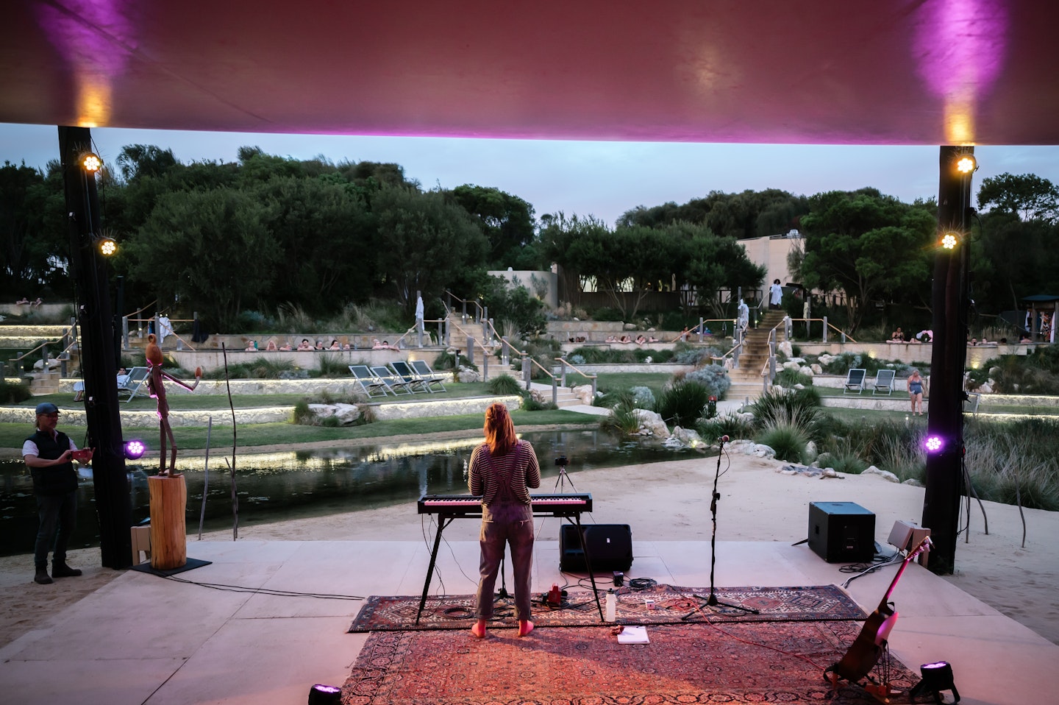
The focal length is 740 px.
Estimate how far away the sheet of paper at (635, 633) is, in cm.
455.1
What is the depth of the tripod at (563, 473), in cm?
587.7
